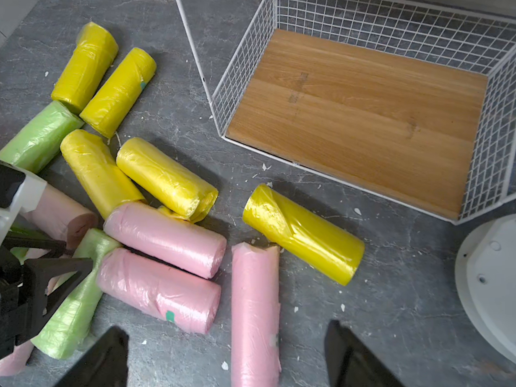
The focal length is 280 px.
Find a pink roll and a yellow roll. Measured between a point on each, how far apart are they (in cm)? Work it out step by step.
Pink roll: pixel (164, 291), depth ≈ 30.0 cm
Yellow roll: pixel (293, 227), depth ≈ 30.1 cm
Offset in the image plane ≈ 15.1 cm
Depth offset = 30.1 - 30.0 = 0.1 cm
Distance = √(offset in the image plane² + depth offset²) = √(15.1² + 0.1²) = 15.1 cm
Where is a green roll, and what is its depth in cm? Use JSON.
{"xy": [66, 328], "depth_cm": 30.7}
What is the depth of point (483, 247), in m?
0.267
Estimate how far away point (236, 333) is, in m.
0.285
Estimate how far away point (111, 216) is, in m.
0.335
